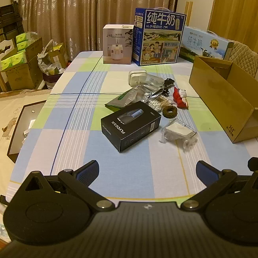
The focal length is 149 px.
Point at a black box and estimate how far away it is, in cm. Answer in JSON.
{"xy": [131, 125], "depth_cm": 32.4}
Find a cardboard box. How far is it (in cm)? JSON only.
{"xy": [237, 103], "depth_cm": 34.0}
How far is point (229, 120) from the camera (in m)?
0.382
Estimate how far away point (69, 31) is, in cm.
123.6
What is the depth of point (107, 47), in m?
0.581
